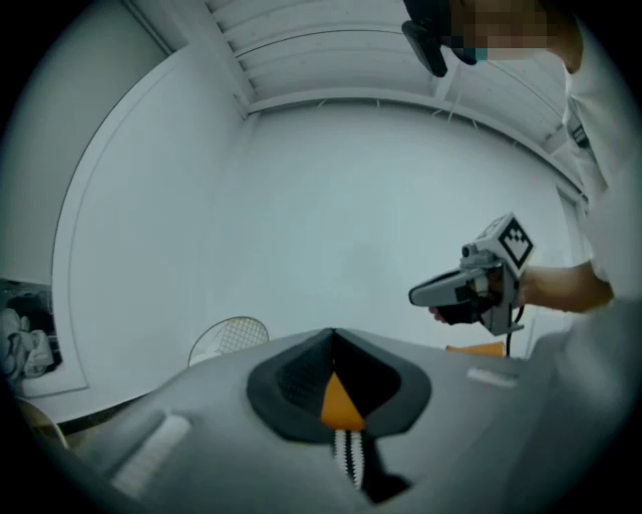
What is the direct line distance between the spot at pixel <202, 237> and the spot at pixel <318, 180> (millimetres)?
1127

Give the depth of the spot at pixel <202, 237> relative to the camera. Report lengths in millimetres.
1131

Can you see whether the spot at pixel <309, 124> or the spot at pixel <301, 229> is farther from the camera?
spot at pixel <309, 124>

How far away from the viewer does the spot at pixel <278, 228> sit (millimetres)?
1103

How far does the spot at pixel <286, 252> lie from the point of view of this shot (millimetres)?
1063

Camera distance of the spot at pixel <248, 175> (millimetres)?
1238

If I'm looking through this camera, how far away is the spot at pixel <318, 180> (millimetres)?
1128

